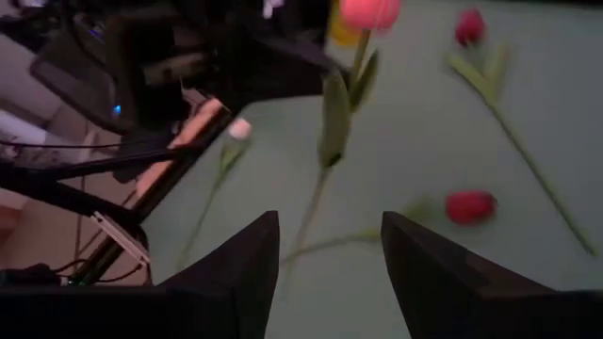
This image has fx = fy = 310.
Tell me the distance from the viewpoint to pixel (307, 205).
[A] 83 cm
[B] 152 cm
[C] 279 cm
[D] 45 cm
D
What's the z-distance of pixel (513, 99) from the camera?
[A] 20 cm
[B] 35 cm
B
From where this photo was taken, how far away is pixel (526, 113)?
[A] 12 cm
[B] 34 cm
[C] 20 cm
B
